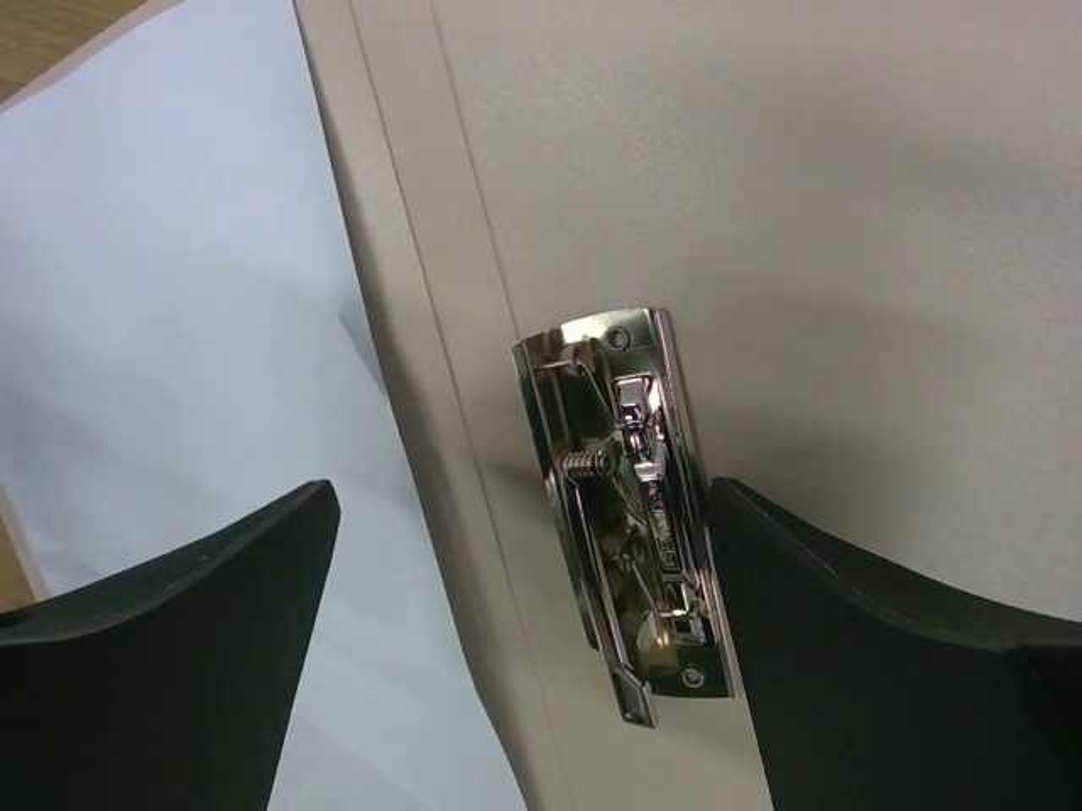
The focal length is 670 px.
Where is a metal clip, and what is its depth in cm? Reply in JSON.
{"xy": [629, 509], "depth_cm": 15.3}
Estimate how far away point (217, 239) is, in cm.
18.8
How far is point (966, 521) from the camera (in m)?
0.132
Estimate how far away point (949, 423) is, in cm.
12.9
